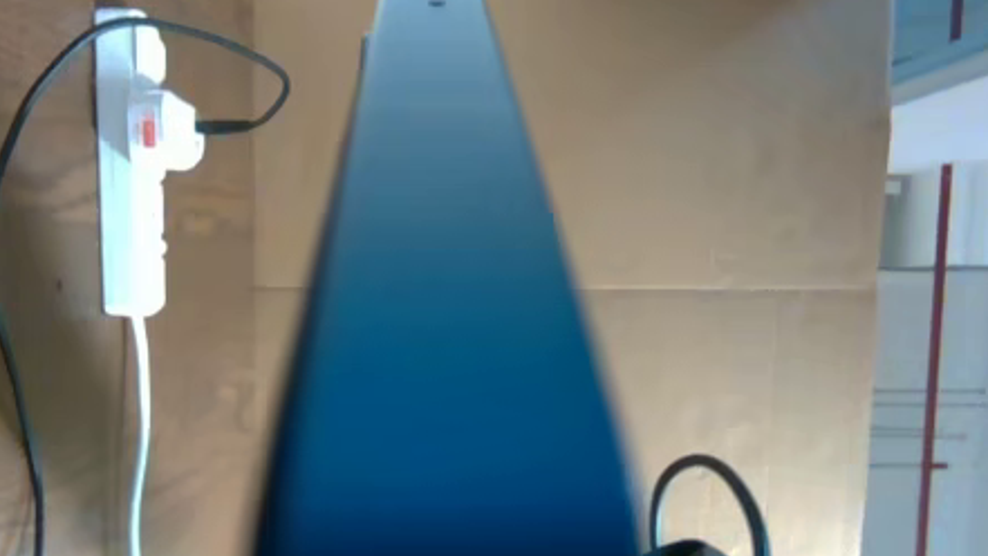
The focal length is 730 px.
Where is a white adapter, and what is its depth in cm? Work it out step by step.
Location: (148, 140)
Edge pixels: (145, 27), (156, 311)
Span in the image = √((156 − 145)² + (311 − 27)²) = 284 px
Physical span ≈ 20.0 cm
Depth = focal length × physical span ÷ span in the image = 730 × 20.0 ÷ 284 = 51.4 cm
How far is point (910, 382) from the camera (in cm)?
303.0
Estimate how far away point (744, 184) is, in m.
0.881
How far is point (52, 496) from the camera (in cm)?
44.2
